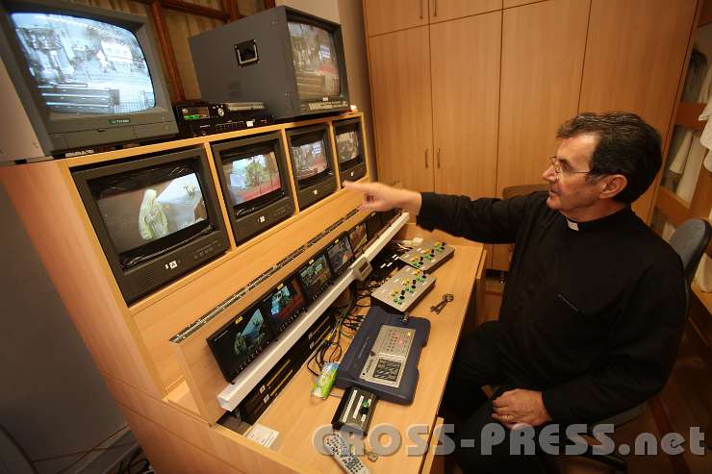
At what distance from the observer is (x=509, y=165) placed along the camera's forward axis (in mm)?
2598

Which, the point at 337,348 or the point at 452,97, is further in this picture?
the point at 452,97

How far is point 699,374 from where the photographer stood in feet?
6.08

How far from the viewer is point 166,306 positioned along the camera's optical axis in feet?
3.16

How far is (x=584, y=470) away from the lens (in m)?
1.51

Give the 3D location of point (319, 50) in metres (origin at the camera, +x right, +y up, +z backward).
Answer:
(-0.16, 0.81, -1.43)

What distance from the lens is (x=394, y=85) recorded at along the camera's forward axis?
8.98 ft

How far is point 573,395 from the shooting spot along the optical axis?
1.07 meters

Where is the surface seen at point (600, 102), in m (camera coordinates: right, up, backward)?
(1.65, 0.91, -2.23)

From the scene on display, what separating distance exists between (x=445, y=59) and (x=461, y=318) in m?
2.02

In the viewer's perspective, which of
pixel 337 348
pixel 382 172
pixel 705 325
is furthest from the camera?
pixel 382 172

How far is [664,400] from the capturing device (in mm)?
1770

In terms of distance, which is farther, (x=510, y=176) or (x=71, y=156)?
(x=510, y=176)

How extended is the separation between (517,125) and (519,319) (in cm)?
178

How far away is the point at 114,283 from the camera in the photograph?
0.83m

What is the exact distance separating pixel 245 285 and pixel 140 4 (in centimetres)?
159

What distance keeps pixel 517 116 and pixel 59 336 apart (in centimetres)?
303

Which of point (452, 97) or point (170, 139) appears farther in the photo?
point (452, 97)

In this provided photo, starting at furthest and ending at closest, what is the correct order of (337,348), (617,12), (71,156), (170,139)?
1. (617,12)
2. (337,348)
3. (170,139)
4. (71,156)

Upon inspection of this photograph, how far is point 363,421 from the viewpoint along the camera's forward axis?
1.02 metres

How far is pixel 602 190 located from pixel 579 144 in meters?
0.16

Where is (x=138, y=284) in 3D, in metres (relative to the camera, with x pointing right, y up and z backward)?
(-0.58, -0.13, -0.87)

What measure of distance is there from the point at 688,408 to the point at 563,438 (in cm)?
118
